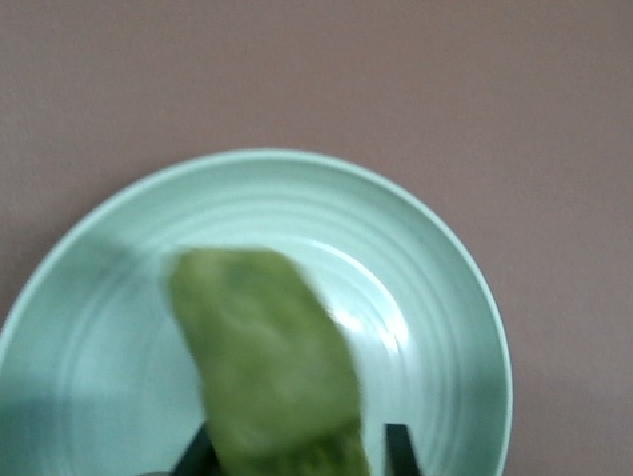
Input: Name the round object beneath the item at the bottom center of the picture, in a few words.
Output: A pale green plate
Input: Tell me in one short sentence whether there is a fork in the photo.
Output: No, there is no fork in view.
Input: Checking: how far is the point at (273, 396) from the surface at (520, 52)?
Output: ~21.3 centimetres.
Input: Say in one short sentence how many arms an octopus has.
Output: An octopus has eight arms.
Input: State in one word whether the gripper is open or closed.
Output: Open
